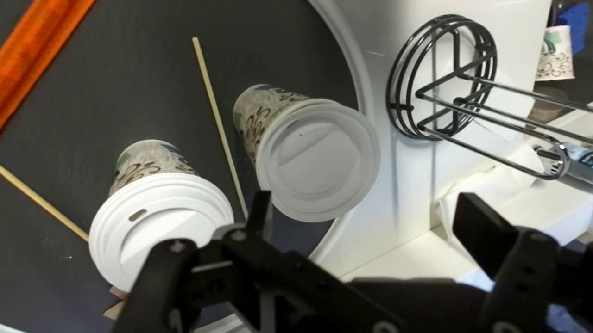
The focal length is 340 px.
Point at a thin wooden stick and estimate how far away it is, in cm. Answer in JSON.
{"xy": [194, 40], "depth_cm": 29.2}
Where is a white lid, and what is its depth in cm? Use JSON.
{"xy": [318, 158], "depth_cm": 26.5}
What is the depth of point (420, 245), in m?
0.586
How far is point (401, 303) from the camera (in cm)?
8.7
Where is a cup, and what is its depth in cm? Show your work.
Pixel: (554, 66)
Endpoints: (550, 26), (554, 79)
Apparent size = √((554 - 550)² + (79 - 26)²) = 53 px
Real size ≈ 11.4 cm
Distance = focal length × real size / apparent size = 340 × 11.4 / 53 = 73.1 cm
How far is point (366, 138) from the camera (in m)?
0.262
